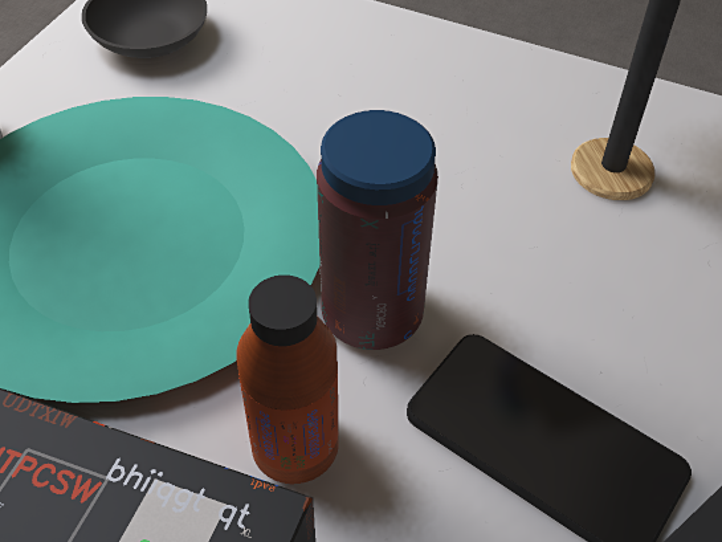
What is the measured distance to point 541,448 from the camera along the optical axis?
49.2 centimetres

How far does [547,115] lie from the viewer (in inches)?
26.57

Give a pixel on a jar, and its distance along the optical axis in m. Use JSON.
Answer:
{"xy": [375, 227], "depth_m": 0.449}

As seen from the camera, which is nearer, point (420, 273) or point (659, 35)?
point (420, 273)

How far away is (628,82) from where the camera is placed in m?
0.570

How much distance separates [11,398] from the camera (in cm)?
28.7

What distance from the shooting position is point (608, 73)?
708mm

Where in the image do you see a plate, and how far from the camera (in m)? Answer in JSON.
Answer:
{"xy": [113, 247], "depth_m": 0.584}

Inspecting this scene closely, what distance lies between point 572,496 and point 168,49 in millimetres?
440

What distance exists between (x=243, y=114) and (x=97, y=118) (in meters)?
0.103

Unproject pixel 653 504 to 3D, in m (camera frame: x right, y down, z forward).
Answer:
(0.154, 0.123, 0.472)

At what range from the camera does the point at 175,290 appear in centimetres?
56.2

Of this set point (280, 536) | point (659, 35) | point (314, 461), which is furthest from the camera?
point (659, 35)

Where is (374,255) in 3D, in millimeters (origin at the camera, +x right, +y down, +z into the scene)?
(7, -8, 466)

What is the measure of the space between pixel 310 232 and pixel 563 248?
167 millimetres

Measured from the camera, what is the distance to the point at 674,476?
0.481 metres

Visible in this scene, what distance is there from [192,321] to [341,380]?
9.6 cm

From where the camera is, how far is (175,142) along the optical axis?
0.639 m

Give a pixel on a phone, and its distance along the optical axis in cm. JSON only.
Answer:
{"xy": [551, 448], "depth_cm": 49.2}
